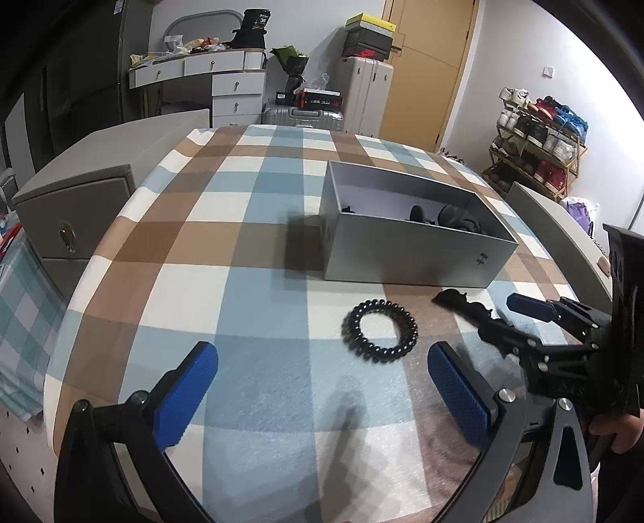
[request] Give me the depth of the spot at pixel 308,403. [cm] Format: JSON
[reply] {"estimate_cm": 13.1}
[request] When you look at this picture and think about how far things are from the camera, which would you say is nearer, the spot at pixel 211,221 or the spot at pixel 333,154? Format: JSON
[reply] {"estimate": "spot at pixel 211,221"}
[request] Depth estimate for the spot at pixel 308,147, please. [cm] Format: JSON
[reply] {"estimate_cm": 42.2}
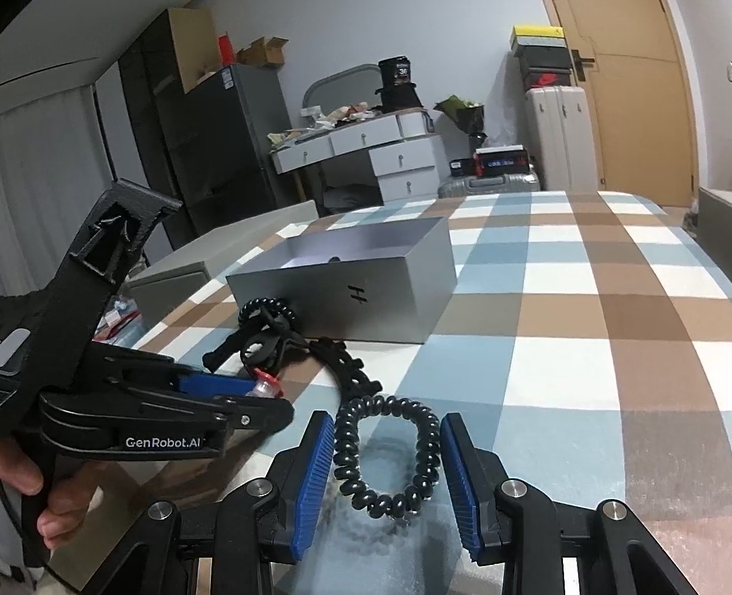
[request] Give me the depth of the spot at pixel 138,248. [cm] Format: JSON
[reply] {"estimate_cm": 10.8}
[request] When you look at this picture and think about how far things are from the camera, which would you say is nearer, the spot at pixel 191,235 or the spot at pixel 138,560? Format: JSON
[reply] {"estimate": "spot at pixel 138,560"}
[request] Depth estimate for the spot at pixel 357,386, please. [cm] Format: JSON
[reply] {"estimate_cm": 19.3}
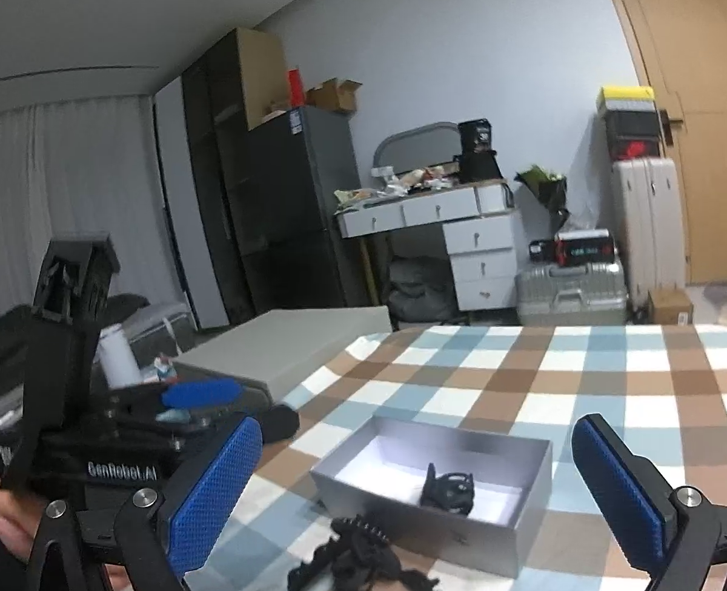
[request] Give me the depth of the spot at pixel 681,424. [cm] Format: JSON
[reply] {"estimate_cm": 26.3}
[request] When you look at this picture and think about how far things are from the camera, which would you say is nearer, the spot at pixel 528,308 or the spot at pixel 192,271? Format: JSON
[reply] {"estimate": "spot at pixel 528,308"}
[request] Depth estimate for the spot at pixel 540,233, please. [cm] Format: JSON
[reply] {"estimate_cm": 190.6}
